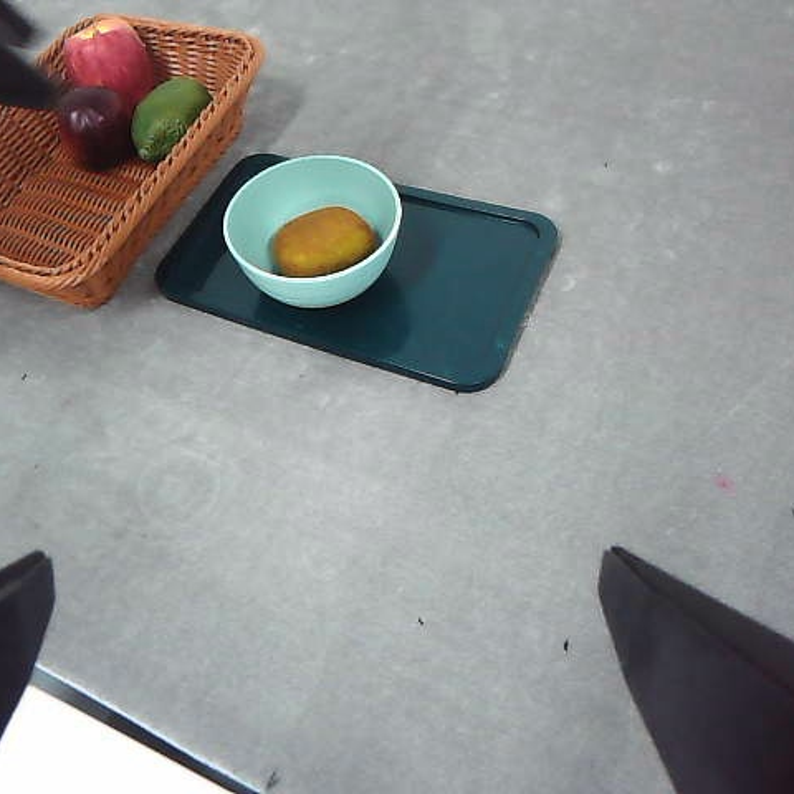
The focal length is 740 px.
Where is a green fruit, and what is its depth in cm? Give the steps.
Position in the image: (167, 116)
Endpoints: (136, 150), (194, 80)
Size in pixels = sqrt((194 - 136)**2 + (150 - 80)**2) = 91 px
Real size ~ 7.4 cm
Distance = focal length * real size / size in pixels = 740 * 7.4 / 91 = 60.2 cm
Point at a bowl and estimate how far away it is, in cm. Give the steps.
Position in the image: (265, 197)
Endpoints: (227, 208), (392, 250)
Size in pixels = sqrt((392 - 227)**2 + (250 - 208)**2) = 170 px
Real size ~ 12.0 cm
Distance = focal length * real size / size in pixels = 740 * 12.0 / 170 = 52.2 cm
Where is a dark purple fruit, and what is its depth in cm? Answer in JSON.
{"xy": [93, 121], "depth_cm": 58.5}
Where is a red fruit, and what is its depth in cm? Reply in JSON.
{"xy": [111, 57], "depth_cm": 61.2}
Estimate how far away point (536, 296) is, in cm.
51.2
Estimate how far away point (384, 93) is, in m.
0.658
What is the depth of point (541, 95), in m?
0.630
